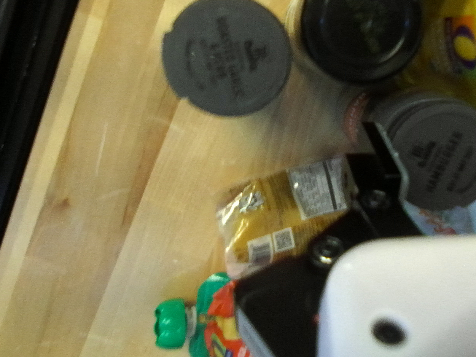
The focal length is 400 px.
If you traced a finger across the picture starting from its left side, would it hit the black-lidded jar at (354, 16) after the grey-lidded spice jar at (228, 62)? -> Yes
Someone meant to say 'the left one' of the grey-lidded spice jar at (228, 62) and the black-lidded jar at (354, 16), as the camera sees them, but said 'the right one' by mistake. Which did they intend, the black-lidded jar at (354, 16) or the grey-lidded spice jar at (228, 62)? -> The grey-lidded spice jar
